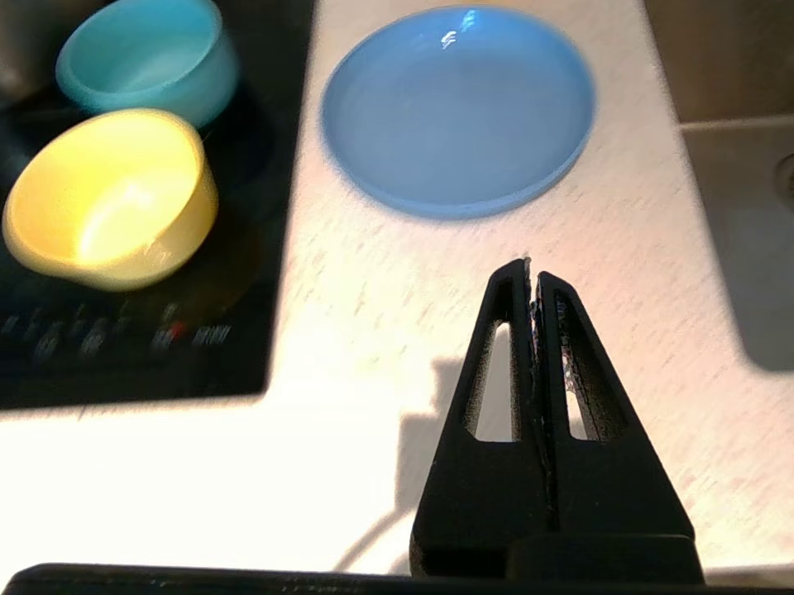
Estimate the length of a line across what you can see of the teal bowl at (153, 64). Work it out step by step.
True size ≈ 12.9 cm
Opposite edges: (55, 64), (237, 64)
Size in pixels = 237 − 55 = 182 px
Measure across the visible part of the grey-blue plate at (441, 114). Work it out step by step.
True size ≈ 20.2 cm
Opposite edges: (321, 114), (594, 114)
Size in pixels = 594 − 321 = 273 px
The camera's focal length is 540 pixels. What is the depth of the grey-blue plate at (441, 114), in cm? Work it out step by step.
Distance from the camera = focal length × true size ÷ size in pixels = 540 × 20.2 ÷ 273 = 40.0 cm
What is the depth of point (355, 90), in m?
0.424
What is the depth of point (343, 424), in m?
0.318
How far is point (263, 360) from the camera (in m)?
0.337
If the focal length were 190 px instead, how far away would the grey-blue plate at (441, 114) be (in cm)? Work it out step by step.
Distance from the camera = focal length × true size ÷ size in pixels = 190 × 20.2 ÷ 273 = 14.1 cm
